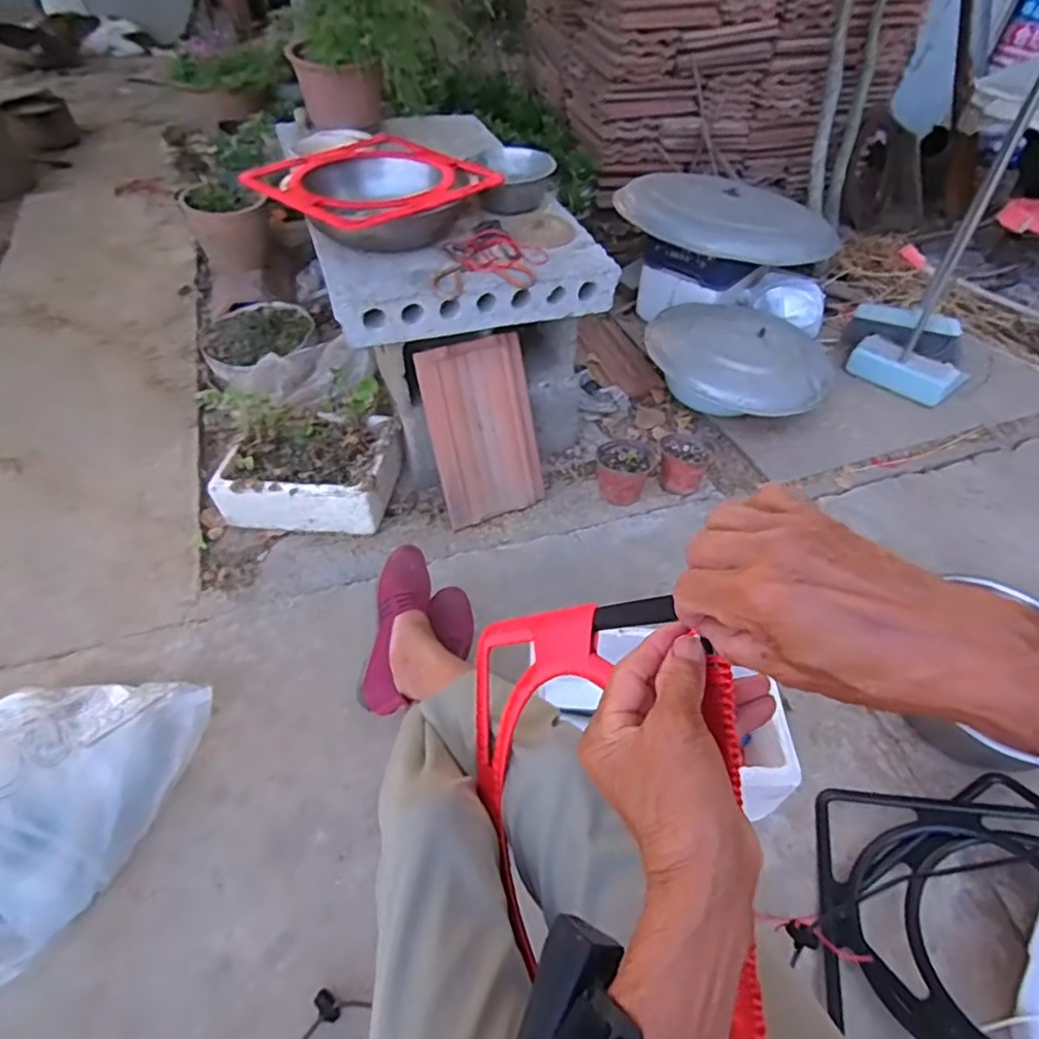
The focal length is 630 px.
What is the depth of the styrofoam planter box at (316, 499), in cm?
123.5
